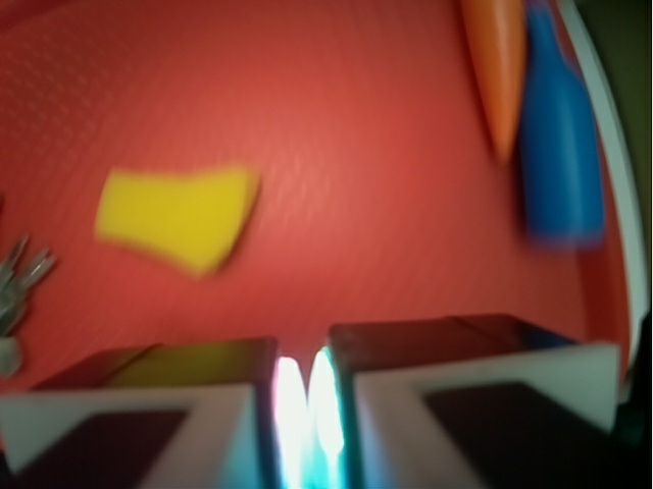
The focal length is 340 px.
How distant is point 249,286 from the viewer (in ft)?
0.52

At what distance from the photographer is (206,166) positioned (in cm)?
15.5

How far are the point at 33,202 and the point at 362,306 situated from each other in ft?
0.55

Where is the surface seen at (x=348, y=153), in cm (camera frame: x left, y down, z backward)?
(-1.8, -4.6, -15.9)

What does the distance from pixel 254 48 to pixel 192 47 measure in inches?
1.16

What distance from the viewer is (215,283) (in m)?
0.16

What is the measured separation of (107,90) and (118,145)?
0.03 metres

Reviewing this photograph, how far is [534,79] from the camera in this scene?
0.459 ft

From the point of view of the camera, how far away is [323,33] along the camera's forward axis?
15.7 cm

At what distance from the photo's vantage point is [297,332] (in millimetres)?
159

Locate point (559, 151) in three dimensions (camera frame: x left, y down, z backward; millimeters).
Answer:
(-106, -42, -136)

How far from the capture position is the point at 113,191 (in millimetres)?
154

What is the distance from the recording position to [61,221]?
0.15m

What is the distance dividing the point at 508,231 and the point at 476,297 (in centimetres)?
3.7

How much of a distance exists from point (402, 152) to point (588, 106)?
8.3cm

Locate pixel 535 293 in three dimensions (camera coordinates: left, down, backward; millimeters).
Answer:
(-115, 23, -167)

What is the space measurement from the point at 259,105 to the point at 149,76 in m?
0.05

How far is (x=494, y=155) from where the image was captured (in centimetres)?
16.3
